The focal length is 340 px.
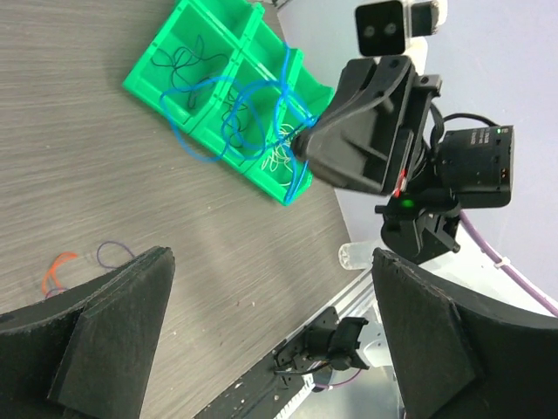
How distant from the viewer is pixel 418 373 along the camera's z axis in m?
0.101

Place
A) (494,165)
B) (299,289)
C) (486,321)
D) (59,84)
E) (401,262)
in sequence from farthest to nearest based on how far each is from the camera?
(299,289) → (59,84) → (494,165) → (401,262) → (486,321)

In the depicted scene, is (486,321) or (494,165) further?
(494,165)

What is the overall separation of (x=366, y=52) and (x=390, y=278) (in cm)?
23.2

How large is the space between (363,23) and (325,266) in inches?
23.19

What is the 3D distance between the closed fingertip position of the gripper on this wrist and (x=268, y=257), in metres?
0.531

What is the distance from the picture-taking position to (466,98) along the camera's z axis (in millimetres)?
663

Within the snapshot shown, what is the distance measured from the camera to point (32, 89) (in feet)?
1.448

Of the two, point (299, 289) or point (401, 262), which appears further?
point (299, 289)

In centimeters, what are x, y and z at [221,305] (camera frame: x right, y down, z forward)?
(-10.0, 15.9, 58.2)

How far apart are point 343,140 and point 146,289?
0.157 meters

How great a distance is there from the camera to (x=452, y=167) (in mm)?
300

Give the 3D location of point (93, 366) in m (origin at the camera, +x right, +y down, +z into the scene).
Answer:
(-0.046, 0.038, 0.083)

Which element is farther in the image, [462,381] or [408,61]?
[408,61]

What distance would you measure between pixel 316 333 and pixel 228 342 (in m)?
0.192

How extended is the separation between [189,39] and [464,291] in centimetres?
64.1

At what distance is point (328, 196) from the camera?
0.846m

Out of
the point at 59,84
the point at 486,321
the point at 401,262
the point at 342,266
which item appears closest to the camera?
the point at 486,321

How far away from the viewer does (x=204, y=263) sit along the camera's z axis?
1.884 ft

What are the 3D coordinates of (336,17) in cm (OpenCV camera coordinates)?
(13.0, -44.8, 78.7)

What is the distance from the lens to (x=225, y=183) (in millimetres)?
634

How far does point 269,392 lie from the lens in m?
0.614

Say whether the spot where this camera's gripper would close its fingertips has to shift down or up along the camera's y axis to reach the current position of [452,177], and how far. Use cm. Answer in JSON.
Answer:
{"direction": "up", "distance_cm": 4.8}

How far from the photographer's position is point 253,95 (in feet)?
2.246

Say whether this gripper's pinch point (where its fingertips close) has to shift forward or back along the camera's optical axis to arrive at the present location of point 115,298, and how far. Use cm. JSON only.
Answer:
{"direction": "back", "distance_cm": 5.5}

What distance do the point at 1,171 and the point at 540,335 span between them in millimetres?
516

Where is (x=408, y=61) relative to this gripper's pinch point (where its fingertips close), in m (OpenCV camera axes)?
(0.096, -0.126, 0.095)
